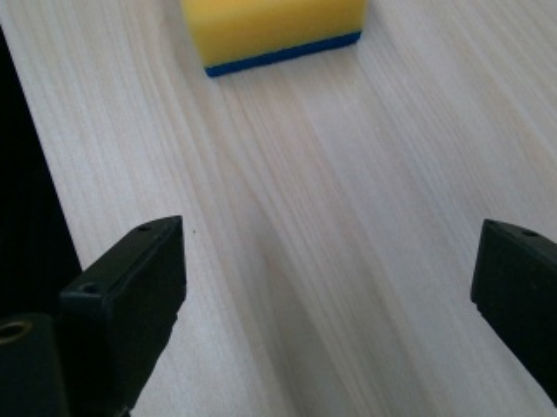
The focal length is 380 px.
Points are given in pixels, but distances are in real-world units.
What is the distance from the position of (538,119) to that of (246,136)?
0.124 metres

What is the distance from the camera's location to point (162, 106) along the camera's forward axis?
16.4cm

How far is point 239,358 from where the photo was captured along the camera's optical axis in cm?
14.1

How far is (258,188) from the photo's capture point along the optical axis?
6.09 inches

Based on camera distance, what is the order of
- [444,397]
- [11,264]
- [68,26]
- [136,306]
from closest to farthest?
[136,306], [444,397], [68,26], [11,264]

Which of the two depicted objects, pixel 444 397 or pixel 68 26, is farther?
pixel 68 26

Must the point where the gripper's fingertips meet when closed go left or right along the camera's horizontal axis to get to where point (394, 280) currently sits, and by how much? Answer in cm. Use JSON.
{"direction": "right", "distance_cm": 3.2}

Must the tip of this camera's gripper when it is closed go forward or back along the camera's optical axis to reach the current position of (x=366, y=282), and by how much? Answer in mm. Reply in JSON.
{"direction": "forward", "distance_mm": 33}

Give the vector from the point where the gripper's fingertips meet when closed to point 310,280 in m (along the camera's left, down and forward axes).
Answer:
(0.000, 0.021, 0.034)

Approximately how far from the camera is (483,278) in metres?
0.090

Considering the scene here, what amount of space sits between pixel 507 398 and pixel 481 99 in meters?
0.119

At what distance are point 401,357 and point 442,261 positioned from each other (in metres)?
0.040

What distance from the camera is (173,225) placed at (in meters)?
0.091

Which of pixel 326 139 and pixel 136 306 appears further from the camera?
pixel 326 139

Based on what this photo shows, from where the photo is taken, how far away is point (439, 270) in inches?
5.71

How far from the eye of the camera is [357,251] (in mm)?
148

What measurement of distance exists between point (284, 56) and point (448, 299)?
0.120 meters

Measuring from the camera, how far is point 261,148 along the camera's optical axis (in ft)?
0.519

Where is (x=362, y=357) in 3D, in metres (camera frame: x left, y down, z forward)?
(-0.032, 0.055, 0.140)

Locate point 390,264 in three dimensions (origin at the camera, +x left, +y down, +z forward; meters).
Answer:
(-0.044, 0.022, 0.146)

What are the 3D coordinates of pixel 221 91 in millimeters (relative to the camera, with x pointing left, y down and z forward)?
(24, -51, 165)

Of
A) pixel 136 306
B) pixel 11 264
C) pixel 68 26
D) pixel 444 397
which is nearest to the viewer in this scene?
pixel 136 306

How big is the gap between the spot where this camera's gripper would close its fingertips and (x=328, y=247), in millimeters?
38

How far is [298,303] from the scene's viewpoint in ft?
0.475

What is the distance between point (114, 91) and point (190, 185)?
0.056 meters

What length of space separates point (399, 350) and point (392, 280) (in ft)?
0.084

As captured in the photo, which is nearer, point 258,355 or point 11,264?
point 258,355
